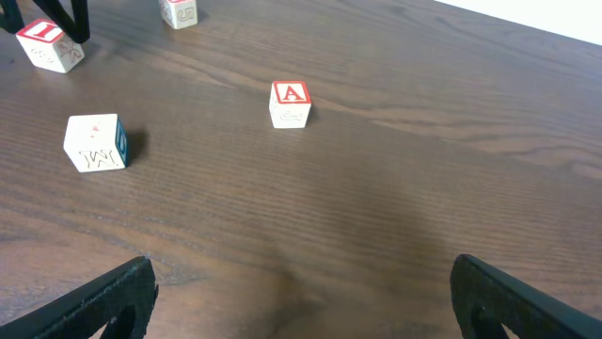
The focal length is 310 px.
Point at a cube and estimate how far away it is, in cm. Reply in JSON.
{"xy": [289, 98], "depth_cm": 25.8}
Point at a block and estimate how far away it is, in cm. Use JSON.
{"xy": [55, 53], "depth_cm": 25.3}
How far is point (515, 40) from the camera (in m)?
0.478
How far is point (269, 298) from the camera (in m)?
0.191
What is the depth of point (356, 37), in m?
0.397
